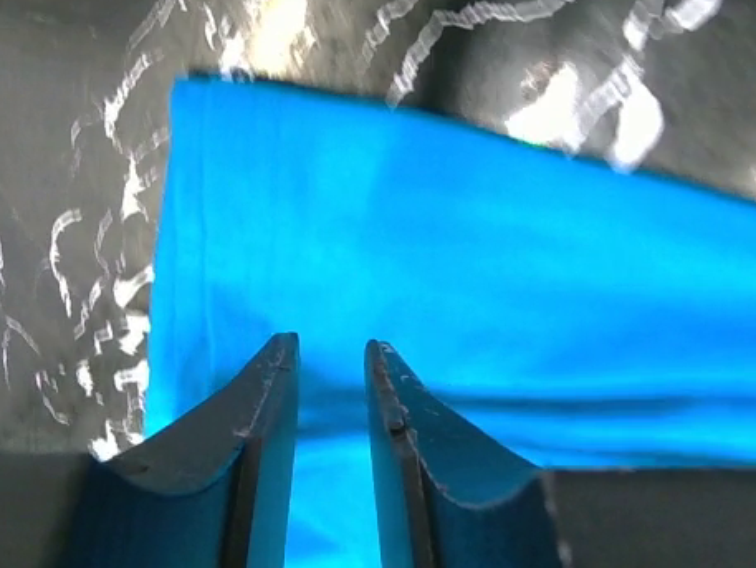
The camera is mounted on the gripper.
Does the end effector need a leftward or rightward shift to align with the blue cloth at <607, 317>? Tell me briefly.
Relative to the gripper, the blue cloth at <607, 317> is on the right.
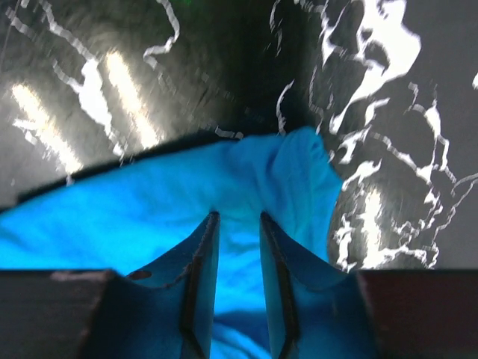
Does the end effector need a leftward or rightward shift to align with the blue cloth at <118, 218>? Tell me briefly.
Relative to the gripper, the blue cloth at <118, 218> is on the left.
